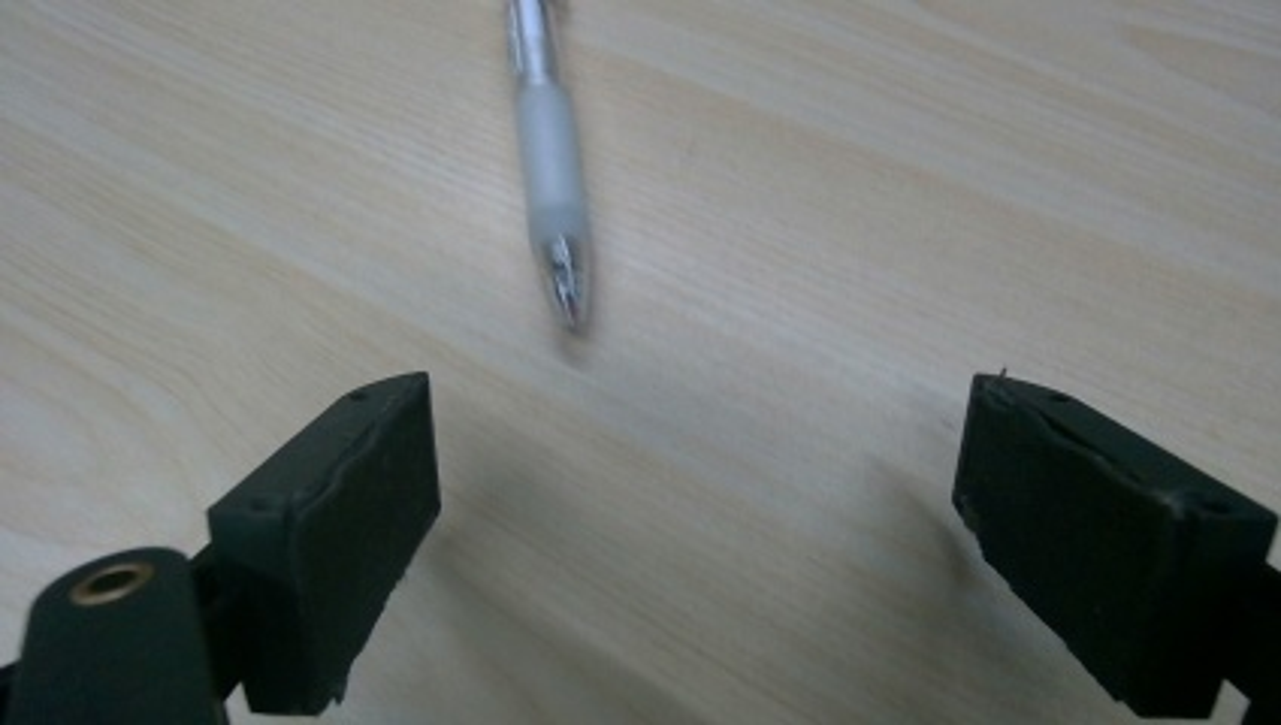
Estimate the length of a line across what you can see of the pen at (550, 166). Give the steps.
Real size: about 1.1 cm
Edges: (524, 170), (581, 163)
Size in pixels = sqrt((581 - 524)^2 + (170 - 163)^2) = 57 px
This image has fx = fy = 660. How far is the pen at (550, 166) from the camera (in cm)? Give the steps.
Depth = focal length * real size / size in pixels = 660 * 1.1 / 57 = 12.7 cm
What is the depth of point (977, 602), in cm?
10.4
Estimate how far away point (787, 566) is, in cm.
10.6
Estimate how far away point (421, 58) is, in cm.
15.2
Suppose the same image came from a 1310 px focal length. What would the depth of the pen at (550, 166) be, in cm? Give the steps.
Depth = focal length * real size / size in pixels = 1310 * 1.1 / 57 = 25.3 cm
